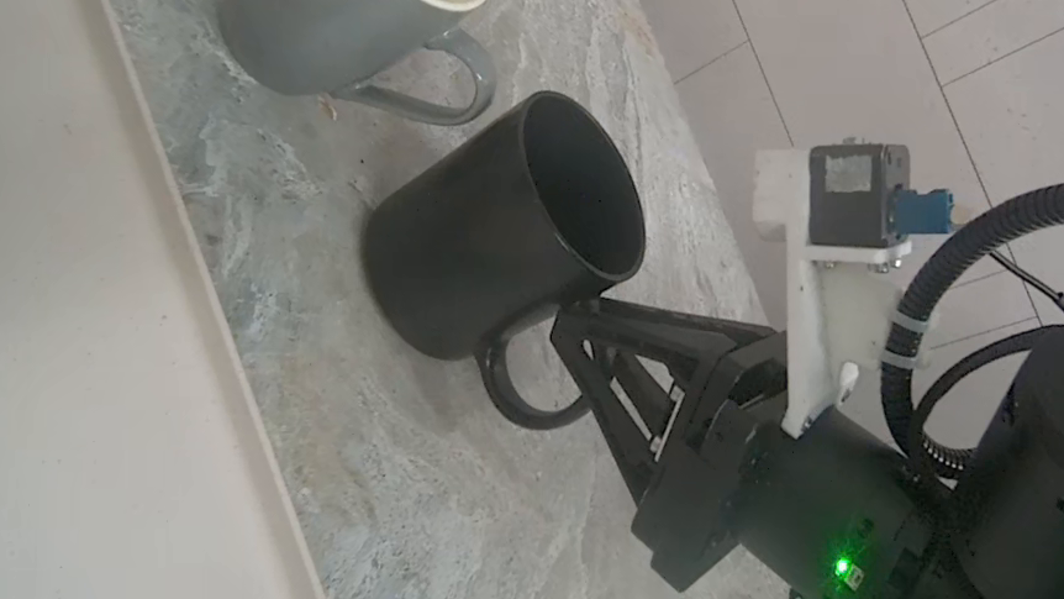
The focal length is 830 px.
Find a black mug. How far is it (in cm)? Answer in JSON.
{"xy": [511, 232], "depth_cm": 33.0}
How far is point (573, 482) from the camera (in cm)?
41.4
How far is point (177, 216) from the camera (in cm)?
29.3
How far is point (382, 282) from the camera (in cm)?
35.9
